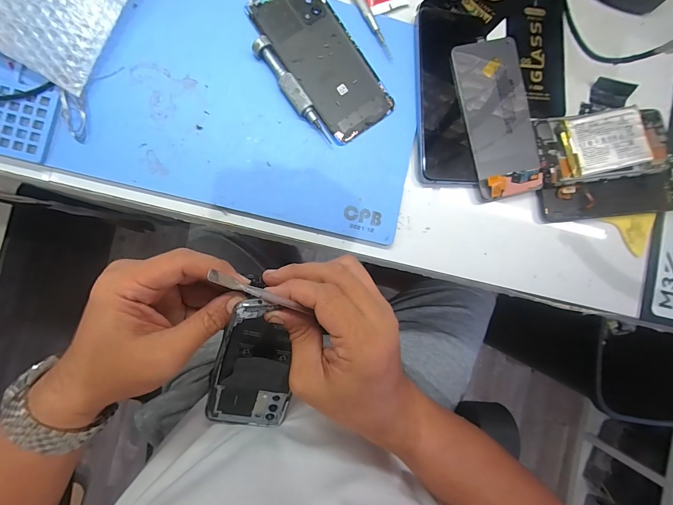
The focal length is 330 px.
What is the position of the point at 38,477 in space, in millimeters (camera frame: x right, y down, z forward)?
(-204, 154, 222)

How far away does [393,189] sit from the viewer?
319mm

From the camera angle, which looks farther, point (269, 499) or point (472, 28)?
point (472, 28)

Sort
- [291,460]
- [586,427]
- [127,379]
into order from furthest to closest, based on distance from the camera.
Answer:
1. [586,427]
2. [291,460]
3. [127,379]

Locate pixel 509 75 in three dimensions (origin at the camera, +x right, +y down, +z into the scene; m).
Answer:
(0.176, -0.179, 0.330)

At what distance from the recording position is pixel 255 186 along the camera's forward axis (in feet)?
0.983

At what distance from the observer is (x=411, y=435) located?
240 mm

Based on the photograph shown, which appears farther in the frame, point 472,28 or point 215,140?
point 472,28

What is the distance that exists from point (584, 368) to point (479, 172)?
0.637 meters

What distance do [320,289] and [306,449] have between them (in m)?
0.164

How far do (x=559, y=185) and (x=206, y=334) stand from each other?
1.206 feet

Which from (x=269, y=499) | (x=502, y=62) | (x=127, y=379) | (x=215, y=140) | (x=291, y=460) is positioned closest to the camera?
(x=127, y=379)

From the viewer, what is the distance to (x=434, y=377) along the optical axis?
0.489 meters

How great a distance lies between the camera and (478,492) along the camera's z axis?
0.905ft

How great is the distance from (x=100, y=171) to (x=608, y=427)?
5.271ft

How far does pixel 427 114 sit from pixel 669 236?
1.038 feet

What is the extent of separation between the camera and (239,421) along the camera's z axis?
1.004 ft

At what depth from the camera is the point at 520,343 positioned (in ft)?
2.906

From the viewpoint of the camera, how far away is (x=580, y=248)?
355 millimetres

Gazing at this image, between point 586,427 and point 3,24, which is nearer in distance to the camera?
point 3,24

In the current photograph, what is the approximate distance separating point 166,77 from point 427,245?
290 mm

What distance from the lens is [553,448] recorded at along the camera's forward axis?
117.5 centimetres

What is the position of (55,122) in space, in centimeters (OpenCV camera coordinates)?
(-23.7, -11.0, 27.4)
